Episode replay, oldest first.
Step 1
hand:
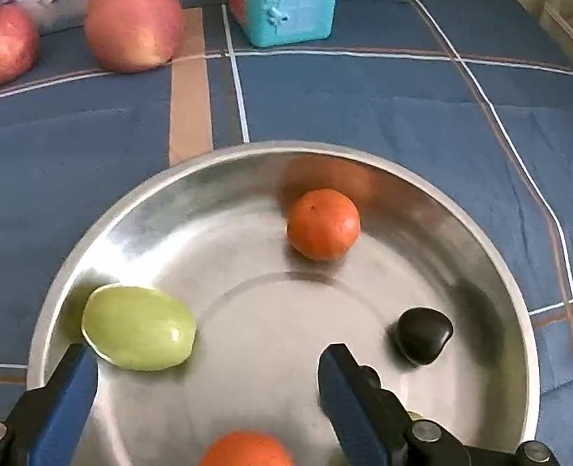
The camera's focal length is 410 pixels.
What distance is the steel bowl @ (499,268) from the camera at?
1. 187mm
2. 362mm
1. 187mm
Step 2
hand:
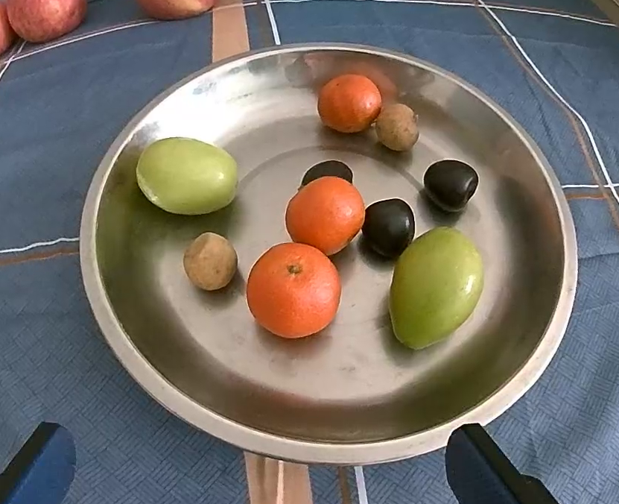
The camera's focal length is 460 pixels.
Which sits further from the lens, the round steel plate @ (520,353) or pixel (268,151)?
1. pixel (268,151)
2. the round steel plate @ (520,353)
1. pixel (268,151)
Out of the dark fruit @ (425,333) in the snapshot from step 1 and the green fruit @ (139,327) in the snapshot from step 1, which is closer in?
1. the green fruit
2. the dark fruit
1. the green fruit
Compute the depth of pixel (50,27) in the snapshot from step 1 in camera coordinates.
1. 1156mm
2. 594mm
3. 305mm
3. 305mm
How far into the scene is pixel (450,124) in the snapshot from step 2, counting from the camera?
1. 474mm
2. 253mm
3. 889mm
2. 253mm
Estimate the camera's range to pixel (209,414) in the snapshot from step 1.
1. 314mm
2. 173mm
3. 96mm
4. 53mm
2. 173mm
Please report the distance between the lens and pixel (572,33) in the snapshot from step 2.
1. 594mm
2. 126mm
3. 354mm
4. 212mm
3. 354mm
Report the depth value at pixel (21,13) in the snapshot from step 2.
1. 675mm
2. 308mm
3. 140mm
2. 308mm
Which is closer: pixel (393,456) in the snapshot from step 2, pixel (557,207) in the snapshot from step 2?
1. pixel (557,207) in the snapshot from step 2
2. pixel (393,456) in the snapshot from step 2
2. pixel (393,456) in the snapshot from step 2
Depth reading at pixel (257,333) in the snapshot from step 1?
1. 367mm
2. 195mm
2. 195mm
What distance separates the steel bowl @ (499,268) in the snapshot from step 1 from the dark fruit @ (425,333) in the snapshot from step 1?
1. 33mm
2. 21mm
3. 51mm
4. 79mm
3. 51mm
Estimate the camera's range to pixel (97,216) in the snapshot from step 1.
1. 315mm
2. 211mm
2. 211mm
